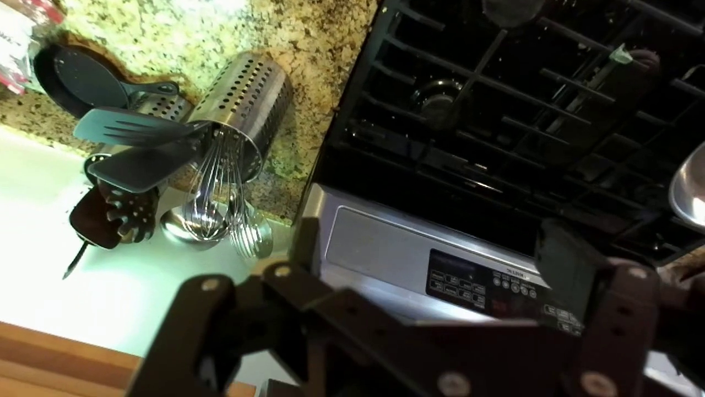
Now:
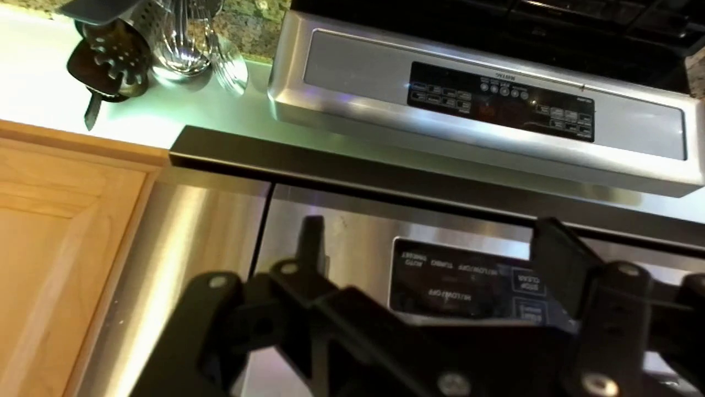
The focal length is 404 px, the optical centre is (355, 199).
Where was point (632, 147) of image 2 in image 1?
hidden
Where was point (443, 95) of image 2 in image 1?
[460, 287]
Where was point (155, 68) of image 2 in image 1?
[168, 225]
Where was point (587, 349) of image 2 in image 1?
on the gripper
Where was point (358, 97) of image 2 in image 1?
[378, 281]
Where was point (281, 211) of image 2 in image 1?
out of view
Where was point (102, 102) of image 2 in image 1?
[87, 248]
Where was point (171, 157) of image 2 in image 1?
out of view
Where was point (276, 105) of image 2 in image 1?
hidden
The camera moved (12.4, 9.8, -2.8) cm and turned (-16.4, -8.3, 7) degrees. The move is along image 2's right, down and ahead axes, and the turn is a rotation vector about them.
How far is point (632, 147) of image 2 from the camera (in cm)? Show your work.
Match in image 1: hidden, so can't triangulate
Depth ≈ 69.6 cm
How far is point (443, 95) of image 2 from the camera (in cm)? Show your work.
Match in image 1: (460, 287)
Lens distortion: small
Without the rotation = (460, 287) rotated by (16.4, 8.3, -7) degrees = (527, 154)
Parallax in x = 527 - 443 = 84 px
Pixels from centre = 527 - 355 = 172 px
Depth = (focal length * move right - pixels from centre * move ahead) / parallax = (404 * 12.4 - 172 * (-2.8)) / 84 = (5009.6 - (-481.6)) / 84 = 5491.2 / 84 = 65.4 cm
